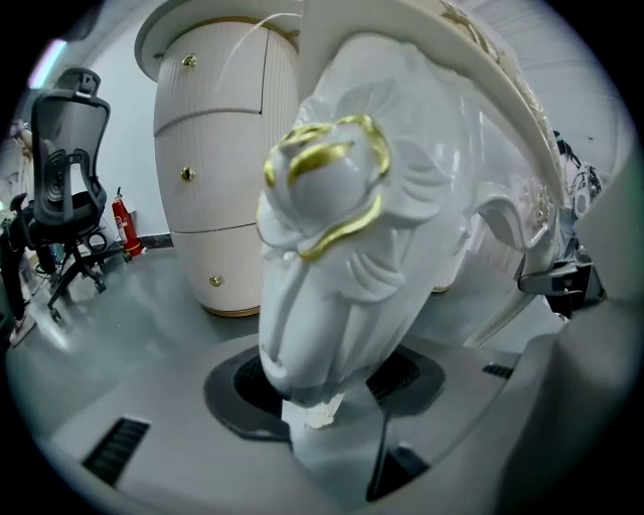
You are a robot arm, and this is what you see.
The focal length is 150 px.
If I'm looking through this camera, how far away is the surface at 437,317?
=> 14.4 inches
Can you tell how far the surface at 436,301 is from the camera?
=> 15.9 inches
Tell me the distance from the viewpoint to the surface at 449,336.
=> 12.3 inches
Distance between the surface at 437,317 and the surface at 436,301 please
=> 2.3 inches
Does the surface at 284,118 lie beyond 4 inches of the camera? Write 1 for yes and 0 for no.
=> 1
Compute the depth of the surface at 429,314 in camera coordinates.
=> 14.8 inches
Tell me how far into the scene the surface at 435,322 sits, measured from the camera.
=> 13.9 inches
